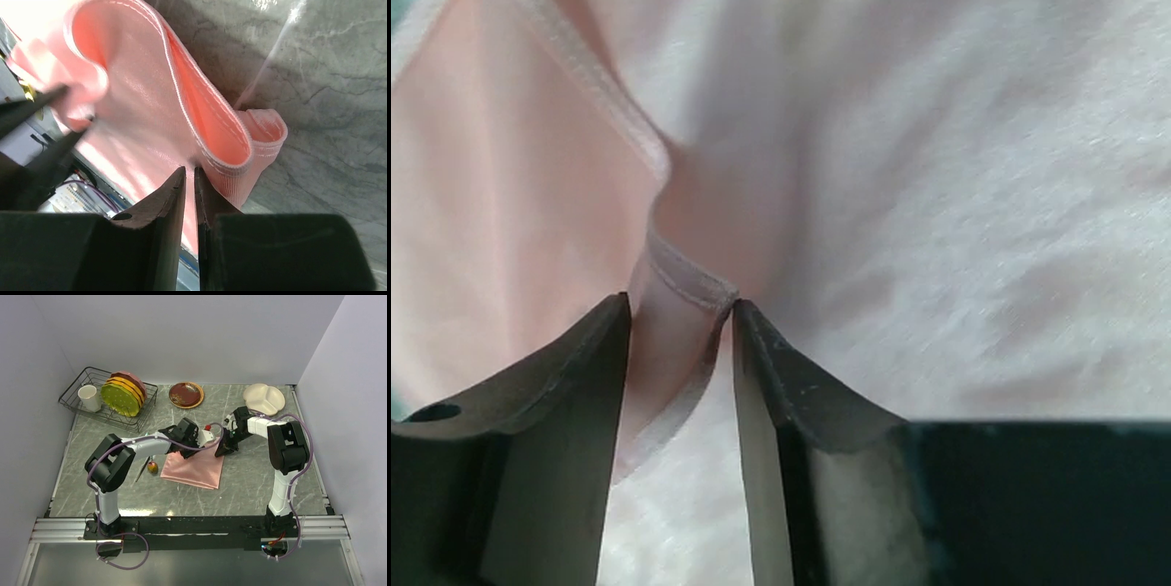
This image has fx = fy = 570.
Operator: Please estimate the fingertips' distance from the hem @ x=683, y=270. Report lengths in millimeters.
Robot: 15 millimeters.
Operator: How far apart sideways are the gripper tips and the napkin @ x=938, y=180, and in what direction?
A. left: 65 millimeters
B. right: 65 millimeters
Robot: B. right: 65 millimeters
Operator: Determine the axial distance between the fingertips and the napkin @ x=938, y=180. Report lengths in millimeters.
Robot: 23 millimeters.
